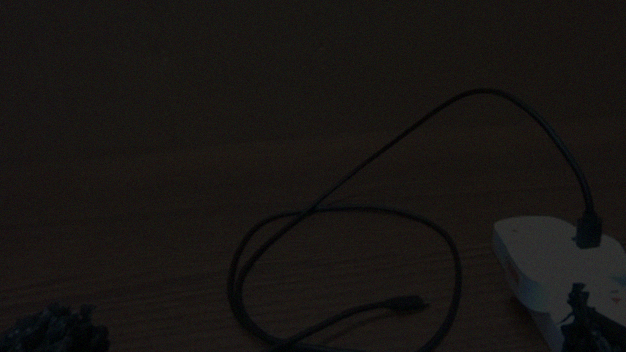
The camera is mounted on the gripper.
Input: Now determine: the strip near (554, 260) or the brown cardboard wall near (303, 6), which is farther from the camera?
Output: the brown cardboard wall
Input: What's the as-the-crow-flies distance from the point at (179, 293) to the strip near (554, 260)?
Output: 27.2 cm
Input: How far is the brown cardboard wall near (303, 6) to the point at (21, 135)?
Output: 40.1 cm
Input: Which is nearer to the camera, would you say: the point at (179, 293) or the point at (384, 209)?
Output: the point at (179, 293)
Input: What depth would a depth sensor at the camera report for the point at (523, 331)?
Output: 32.3 cm
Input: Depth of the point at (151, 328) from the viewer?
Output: 36.1 cm
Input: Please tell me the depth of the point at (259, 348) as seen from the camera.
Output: 33.6 cm
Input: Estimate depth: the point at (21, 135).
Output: 64.4 cm
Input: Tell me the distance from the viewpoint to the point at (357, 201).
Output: 48.8 cm
